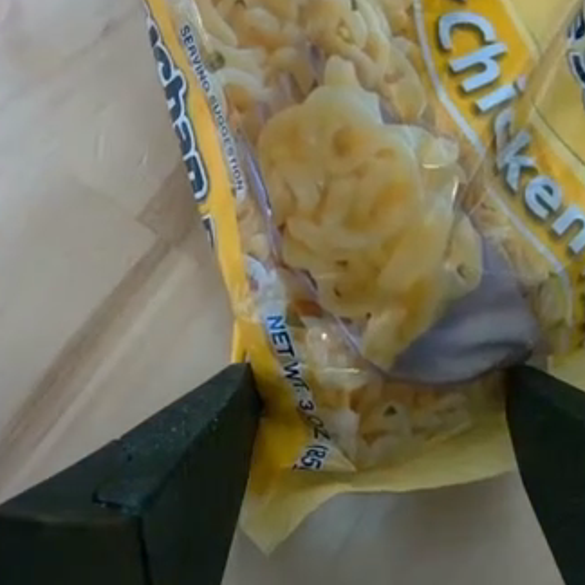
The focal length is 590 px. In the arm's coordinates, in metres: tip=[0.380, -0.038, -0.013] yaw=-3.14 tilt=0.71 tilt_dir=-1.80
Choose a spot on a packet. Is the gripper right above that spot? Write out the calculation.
Packet: pixel (464, 123)
Spot straight below the gripper: (382, 390)
Gap right in the image ≈ 0.003 m
Gap up in the image ≈ 0.034 m
Image right, in the arm's axes = (cos(yaw), sin(yaw)) = (cos(-3.14), sin(-3.14)) = (-1.000, -0.002)
Image up, in the arm's axes = (-sin(yaw), cos(yaw)) = (0.002, -1.000)
Move = gap right * image right + gap up * image up = 0.003 * (-1.000, -0.002) + 0.034 * (0.002, -1.000) = (-0.003, -0.034) m
Target = tip + move = (0.380, -0.038) + (-0.003, -0.034) = (0.377, -0.072) m
Distance to move = sqrt((-0.003)^2 + (-0.034)^2) = 0.034 m
Lined up (within 0.02 m)? 0.034 >= 0.02, so no
